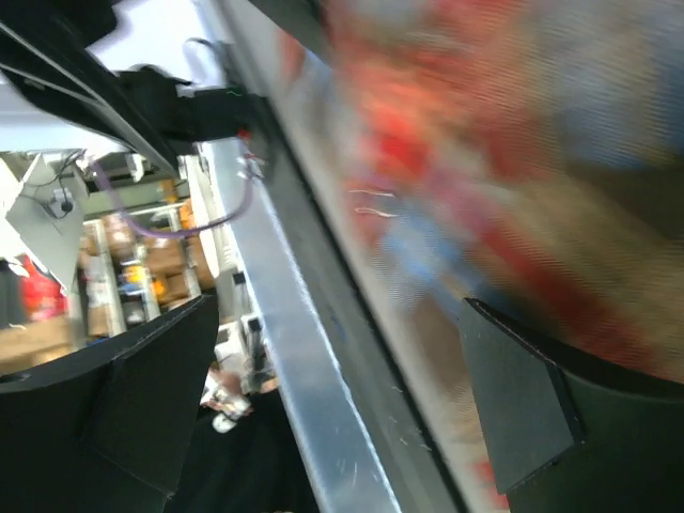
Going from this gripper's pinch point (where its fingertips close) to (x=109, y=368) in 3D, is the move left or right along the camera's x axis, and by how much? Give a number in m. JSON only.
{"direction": "left", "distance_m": 0.044}

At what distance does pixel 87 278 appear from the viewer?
3.581m

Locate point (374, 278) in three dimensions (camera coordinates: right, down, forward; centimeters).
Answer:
(2.3, 1.6, 30.7)

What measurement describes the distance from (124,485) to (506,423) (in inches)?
3.57

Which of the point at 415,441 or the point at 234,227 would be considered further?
the point at 234,227

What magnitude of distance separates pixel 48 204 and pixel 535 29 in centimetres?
104.1

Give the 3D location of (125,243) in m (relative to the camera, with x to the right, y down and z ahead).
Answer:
(-1.995, -0.118, 3.807)

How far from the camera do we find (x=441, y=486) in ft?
0.951

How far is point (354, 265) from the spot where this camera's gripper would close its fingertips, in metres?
0.187

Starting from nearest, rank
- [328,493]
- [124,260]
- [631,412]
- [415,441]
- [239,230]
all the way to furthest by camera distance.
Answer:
1. [631,412]
2. [415,441]
3. [328,493]
4. [239,230]
5. [124,260]

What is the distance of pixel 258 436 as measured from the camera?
0.961m

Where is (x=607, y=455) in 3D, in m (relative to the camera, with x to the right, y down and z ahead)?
(0.042, 0.032, 0.066)

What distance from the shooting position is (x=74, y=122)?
0.612ft

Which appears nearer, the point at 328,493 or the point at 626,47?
the point at 626,47

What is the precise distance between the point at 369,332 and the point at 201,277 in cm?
371.4

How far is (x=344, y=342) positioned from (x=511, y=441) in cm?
30.0

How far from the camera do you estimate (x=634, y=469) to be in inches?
2.46

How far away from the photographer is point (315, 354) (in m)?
0.513

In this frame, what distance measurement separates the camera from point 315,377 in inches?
21.49

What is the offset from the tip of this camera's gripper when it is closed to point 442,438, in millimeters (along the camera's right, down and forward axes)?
(68, 101, 122)

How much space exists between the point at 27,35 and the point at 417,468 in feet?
1.119

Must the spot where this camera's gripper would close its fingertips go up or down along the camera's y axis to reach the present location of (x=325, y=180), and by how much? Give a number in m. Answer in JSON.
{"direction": "up", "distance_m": 0.080}

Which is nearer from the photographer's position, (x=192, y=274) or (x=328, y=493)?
(x=328, y=493)

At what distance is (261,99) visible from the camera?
45.5 cm

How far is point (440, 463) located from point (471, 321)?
0.192 meters

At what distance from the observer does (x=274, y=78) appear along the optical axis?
1.307 ft

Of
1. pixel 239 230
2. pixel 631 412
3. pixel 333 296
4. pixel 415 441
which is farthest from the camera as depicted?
pixel 239 230
